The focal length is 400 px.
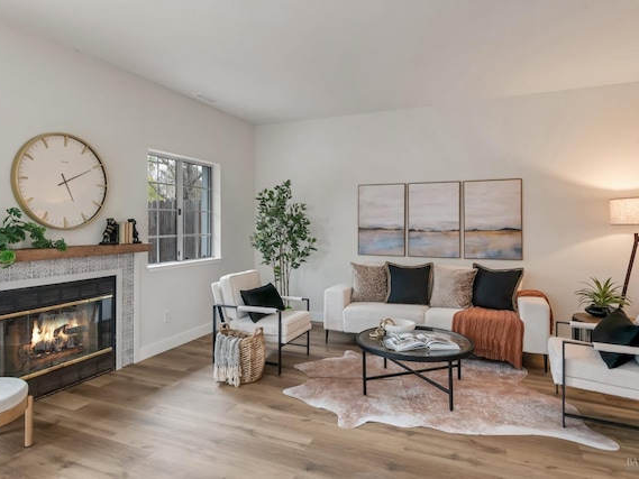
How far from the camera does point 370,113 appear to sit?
5.32 metres

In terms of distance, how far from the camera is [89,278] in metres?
3.41

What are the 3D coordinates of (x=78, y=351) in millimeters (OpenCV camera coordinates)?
(-2087, 970, 3359)

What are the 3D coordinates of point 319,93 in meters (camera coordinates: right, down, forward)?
(-0.01, -1.65, 4.50)

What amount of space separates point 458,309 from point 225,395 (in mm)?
2549

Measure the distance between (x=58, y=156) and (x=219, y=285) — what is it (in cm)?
178

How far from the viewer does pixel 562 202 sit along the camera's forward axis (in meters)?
4.55

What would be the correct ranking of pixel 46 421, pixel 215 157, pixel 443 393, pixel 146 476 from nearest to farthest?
pixel 146 476
pixel 46 421
pixel 443 393
pixel 215 157

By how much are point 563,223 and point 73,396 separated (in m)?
5.10

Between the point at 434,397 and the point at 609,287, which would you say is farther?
the point at 609,287

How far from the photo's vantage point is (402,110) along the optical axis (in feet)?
17.0

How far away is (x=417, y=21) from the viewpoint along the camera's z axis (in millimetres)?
2924

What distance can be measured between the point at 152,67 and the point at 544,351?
4.52 metres

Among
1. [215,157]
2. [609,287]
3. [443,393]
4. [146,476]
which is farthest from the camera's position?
[215,157]

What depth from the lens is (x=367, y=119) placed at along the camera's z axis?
5.35m

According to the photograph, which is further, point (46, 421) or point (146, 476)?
point (46, 421)

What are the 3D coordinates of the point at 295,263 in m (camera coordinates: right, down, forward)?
(-0.33, 0.32, 5.42)

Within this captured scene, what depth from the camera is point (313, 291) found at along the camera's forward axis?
18.5 ft

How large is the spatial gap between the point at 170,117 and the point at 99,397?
2886 mm

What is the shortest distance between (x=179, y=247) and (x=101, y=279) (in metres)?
1.23

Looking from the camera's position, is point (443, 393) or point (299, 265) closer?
point (443, 393)

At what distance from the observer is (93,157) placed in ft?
11.4

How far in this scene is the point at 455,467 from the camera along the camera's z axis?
7.33ft
